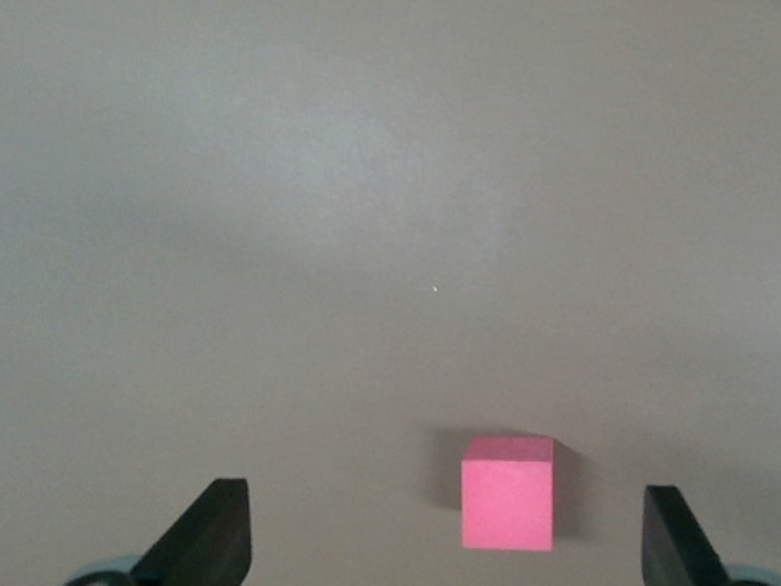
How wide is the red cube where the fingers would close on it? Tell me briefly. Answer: The true width of the red cube is 6.2 cm.
